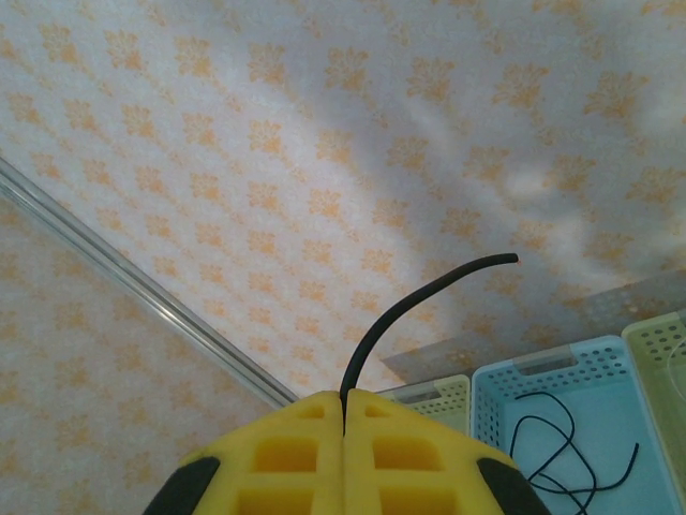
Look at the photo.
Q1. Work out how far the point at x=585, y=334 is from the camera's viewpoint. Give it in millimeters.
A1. I'd say 636 millimeters.

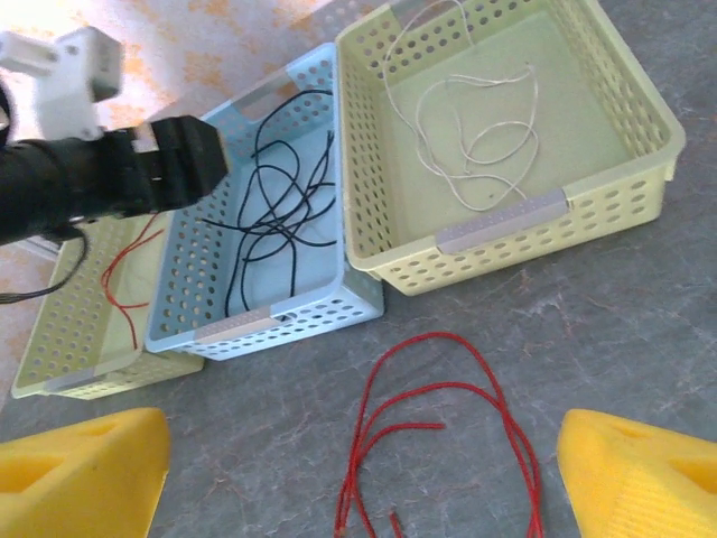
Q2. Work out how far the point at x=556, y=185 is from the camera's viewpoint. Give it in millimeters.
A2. I'd say 343 millimeters.

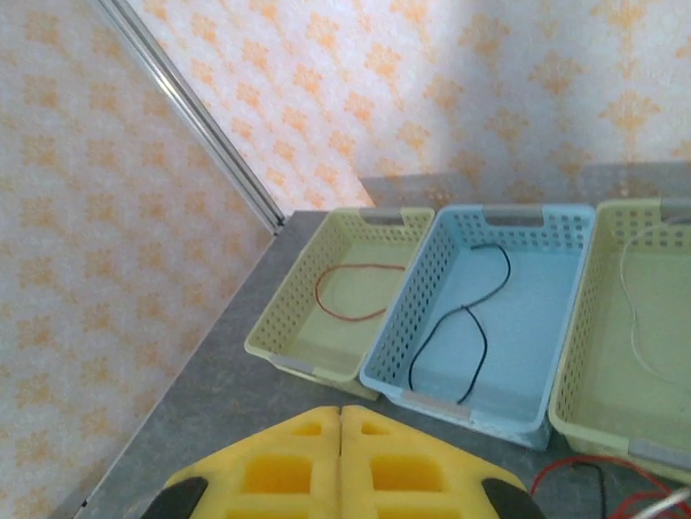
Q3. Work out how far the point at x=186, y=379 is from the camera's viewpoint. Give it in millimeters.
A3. I'd say 797 millimeters.

